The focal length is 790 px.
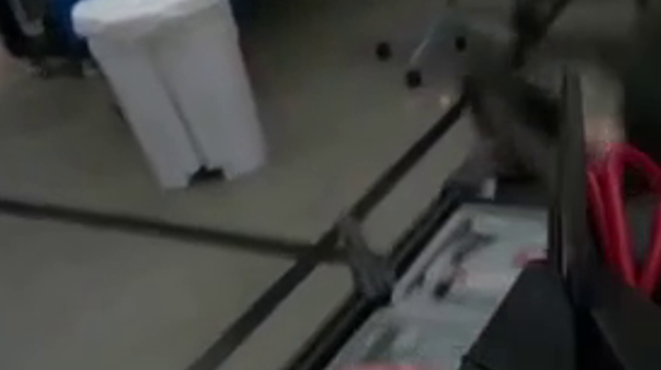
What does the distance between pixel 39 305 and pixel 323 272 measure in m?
0.790

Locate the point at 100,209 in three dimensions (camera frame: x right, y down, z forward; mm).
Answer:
(-714, 76, 2752)

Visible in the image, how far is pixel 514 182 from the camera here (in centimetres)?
66.4

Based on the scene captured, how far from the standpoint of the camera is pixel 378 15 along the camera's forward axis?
12.505 feet

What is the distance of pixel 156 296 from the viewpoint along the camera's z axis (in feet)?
7.269

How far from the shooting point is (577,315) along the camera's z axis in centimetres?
8.4

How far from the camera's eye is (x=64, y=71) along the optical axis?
411.8cm

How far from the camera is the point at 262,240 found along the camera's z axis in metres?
2.308

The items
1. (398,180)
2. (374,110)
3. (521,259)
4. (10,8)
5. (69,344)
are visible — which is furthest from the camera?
(10,8)

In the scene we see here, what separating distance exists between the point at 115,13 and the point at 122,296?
801 millimetres

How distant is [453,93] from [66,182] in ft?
4.566

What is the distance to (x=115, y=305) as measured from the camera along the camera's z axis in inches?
87.65

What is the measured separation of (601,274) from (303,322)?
1.865 metres

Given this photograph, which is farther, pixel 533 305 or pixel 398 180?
pixel 398 180

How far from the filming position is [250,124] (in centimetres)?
266.1

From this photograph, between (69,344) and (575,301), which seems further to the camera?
(69,344)

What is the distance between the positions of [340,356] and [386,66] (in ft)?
9.108

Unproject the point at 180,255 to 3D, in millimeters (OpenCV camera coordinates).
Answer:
(-405, 197, 2368)

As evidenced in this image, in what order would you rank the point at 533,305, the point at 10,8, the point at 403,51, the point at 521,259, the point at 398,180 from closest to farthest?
the point at 533,305, the point at 521,259, the point at 398,180, the point at 403,51, the point at 10,8

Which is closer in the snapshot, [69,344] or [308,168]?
[69,344]

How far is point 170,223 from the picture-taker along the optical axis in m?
2.544

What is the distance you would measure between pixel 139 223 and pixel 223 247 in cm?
39.2

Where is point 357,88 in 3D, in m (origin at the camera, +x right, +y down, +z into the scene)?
(0.112, -0.376, 3.097)
